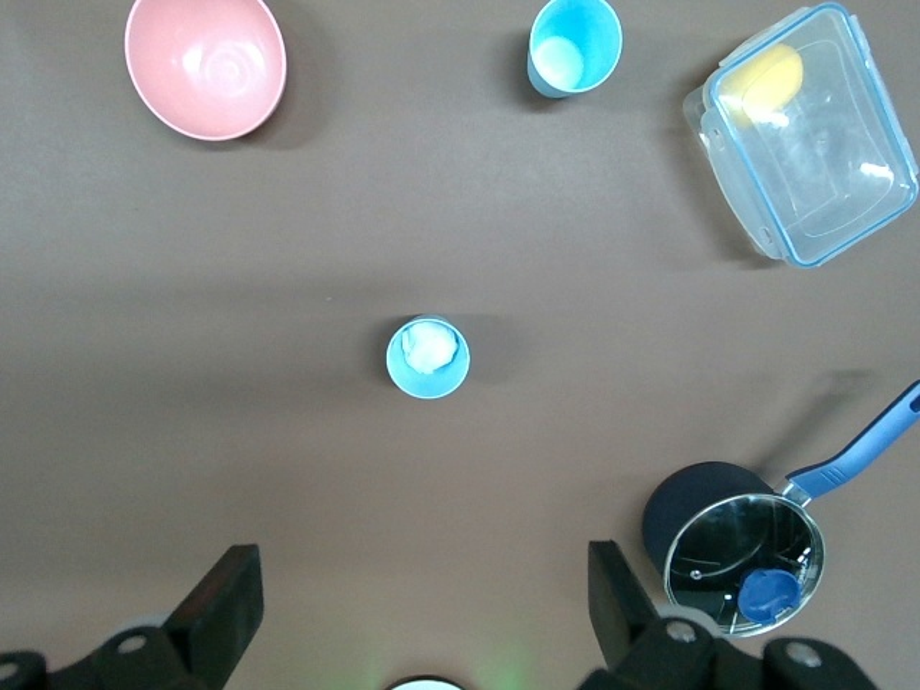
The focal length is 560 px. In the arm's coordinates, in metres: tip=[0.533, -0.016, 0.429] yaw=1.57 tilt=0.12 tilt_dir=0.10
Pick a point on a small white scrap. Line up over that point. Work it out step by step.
Small white scrap: at (429, 344)
Going straight down, the gripper lands at: (443, 309)
Offset right in the image: about -0.016 m
Offset up in the image: about -0.036 m
Image right, in the arm's axes = (cos(yaw), sin(yaw)) = (cos(1.57), sin(1.57)) = (0.001, 1.000)
Image up, in the arm's axes = (-sin(yaw), cos(yaw)) = (-1.000, 0.001)
Move = offset right * image right + offset up * image up = -0.016 * (0.001, 1.000) + (-0.036) * (-1.000, 0.001) = (0.036, -0.016) m
Target = tip + move = (0.533, -0.016) + (0.036, -0.016) = (0.569, -0.032) m
Length of the move = sqrt(0.036^2 + (-0.016)^2) = 0.039 m
Lined up before moving (within 0.02 m)? 0.039 >= 0.02, so no
